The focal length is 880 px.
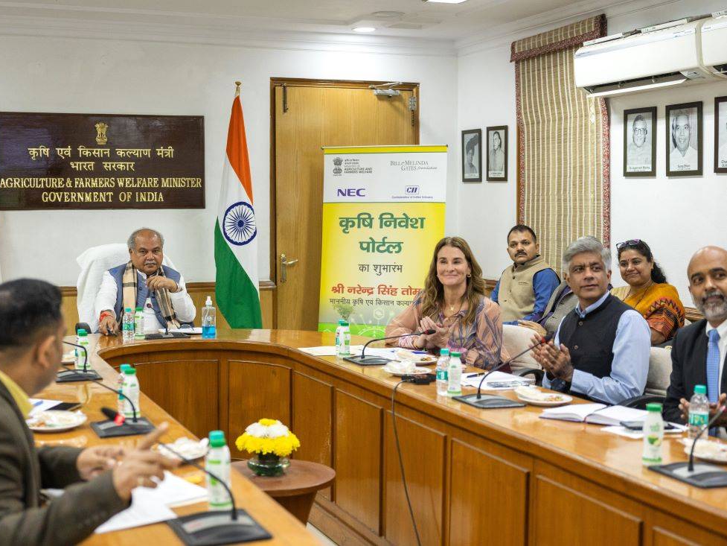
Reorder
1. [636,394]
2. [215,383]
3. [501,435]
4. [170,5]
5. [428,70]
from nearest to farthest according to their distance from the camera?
1. [501,435]
2. [636,394]
3. [215,383]
4. [170,5]
5. [428,70]

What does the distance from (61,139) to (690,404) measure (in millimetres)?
5644

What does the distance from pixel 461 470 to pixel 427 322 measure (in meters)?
1.29

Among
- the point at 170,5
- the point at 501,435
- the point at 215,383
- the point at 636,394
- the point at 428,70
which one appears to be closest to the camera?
the point at 501,435

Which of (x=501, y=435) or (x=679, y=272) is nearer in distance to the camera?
(x=501, y=435)

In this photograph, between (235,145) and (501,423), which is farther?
(235,145)

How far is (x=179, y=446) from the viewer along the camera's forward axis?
2.60 meters

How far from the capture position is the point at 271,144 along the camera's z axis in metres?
7.54

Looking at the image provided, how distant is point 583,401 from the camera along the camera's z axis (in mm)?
3359

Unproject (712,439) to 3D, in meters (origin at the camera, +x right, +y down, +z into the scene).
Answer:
(1.10, 0.52, 2.77)

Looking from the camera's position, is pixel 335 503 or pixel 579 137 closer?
pixel 335 503

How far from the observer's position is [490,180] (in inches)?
302

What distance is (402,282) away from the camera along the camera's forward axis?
7273mm

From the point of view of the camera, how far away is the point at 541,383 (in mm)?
4254

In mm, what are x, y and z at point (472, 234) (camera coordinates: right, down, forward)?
(991, -351, 7947)

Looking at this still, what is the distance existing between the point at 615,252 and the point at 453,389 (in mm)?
3198

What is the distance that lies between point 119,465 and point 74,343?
349 cm

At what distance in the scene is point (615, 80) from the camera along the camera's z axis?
5.85 meters

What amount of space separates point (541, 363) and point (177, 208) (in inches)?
171

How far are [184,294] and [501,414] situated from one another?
2.91 metres

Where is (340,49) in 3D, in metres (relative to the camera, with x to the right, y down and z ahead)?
(-0.20, -1.95, 7.66)

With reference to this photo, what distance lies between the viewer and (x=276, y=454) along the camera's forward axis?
3442 millimetres

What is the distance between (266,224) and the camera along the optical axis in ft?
24.9
